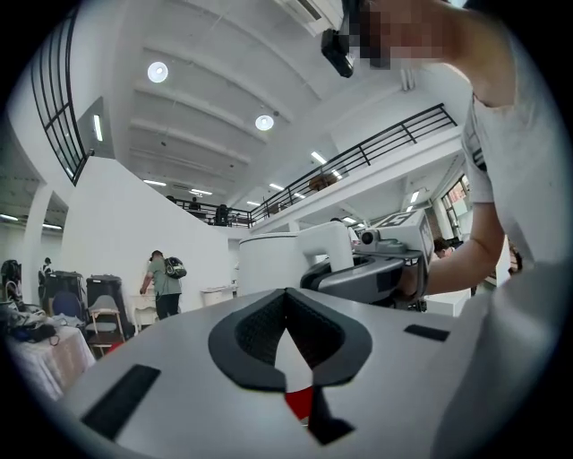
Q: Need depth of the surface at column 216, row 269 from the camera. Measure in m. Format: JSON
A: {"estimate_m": 2.94}
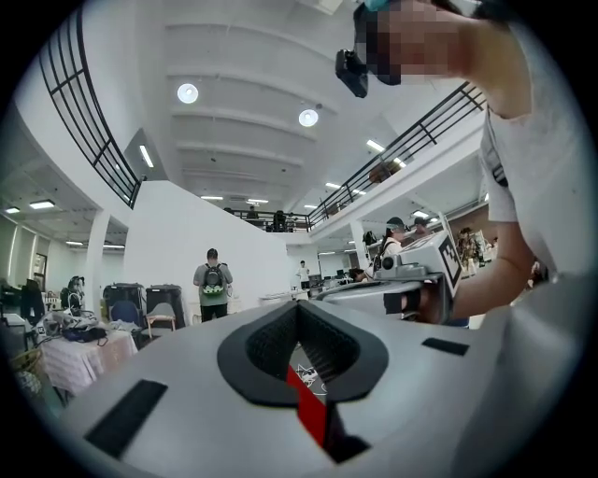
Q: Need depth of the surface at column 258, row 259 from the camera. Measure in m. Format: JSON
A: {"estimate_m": 3.08}
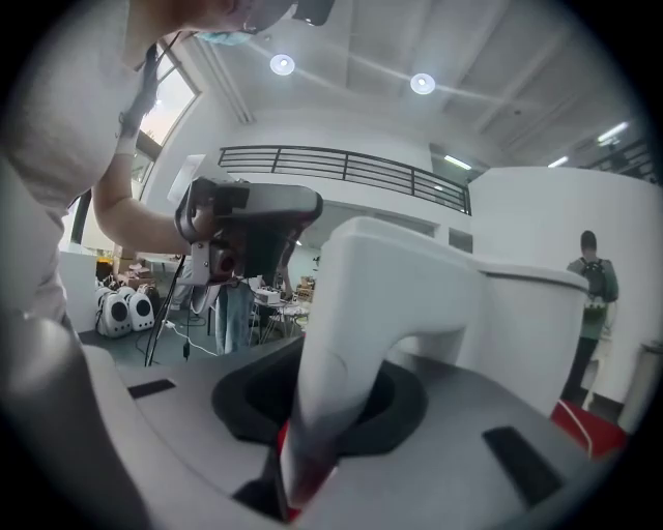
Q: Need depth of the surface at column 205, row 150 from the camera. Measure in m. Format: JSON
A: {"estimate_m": 2.38}
